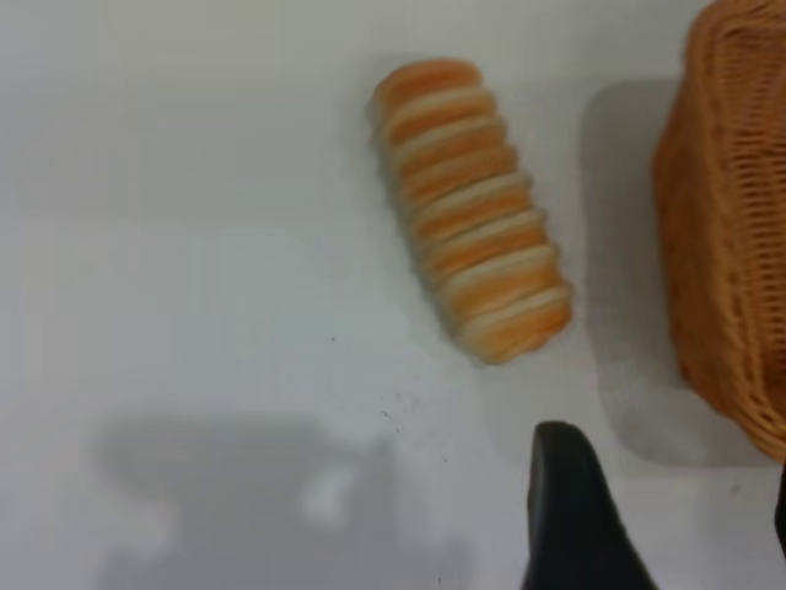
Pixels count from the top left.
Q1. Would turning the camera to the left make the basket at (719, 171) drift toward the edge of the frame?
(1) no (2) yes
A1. 2

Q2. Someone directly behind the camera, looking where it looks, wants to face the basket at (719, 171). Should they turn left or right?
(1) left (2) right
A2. 2

